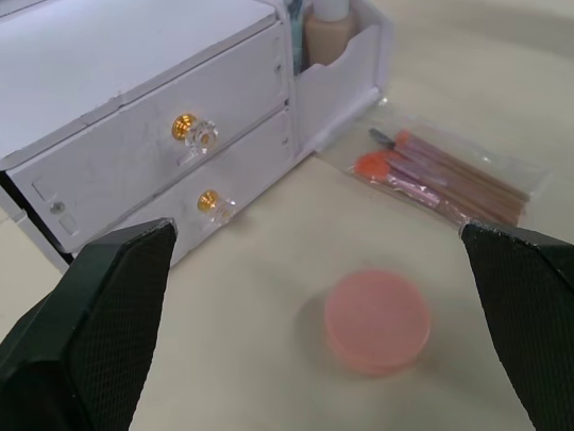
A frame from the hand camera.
How much distance separates the camera from the spot at pixel (149, 125) (centimetres)? Reply in plain English.
Approximately 18.6 centimetres.
How much distance separates the camera from the spot at pixel (245, 152) (centimetres)? Reply in plain English.
Approximately 24.5 centimetres.
How much distance separates the camera from the spot at pixel (489, 228) (centimetres)? Reply in plain English.
Approximately 8.9 centimetres.
How much distance separates the camera from the spot at pixel (315, 320) (centimetres)? Reply in plain English.
Approximately 23.1 centimetres.
How much distance separates the camera from the spot at pixel (151, 198) (centimetres)? Reply in plain English.
Approximately 20.7 centimetres.
How much distance separates the camera from the spot at pixel (368, 342) (centimetres)? Reply in plain English.
Approximately 21.2 centimetres.
